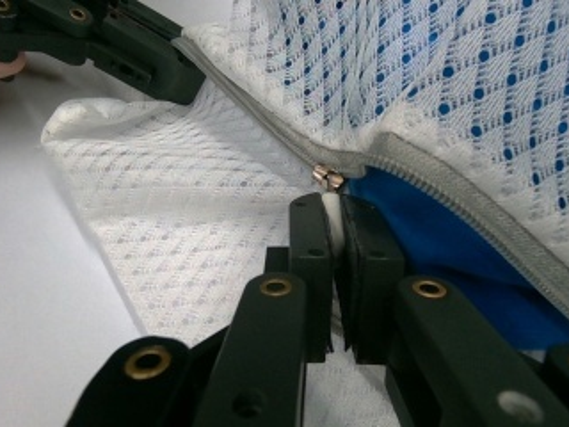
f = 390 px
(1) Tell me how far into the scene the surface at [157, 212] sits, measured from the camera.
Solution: About 5.3 inches
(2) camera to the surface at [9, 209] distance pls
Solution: About 6.2 inches
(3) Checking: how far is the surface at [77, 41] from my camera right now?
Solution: About 5.1 inches
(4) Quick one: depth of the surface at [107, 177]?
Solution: About 5.2 inches
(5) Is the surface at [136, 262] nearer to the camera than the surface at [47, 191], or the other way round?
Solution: The surface at [136, 262]
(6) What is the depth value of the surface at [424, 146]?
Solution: About 3.1 inches
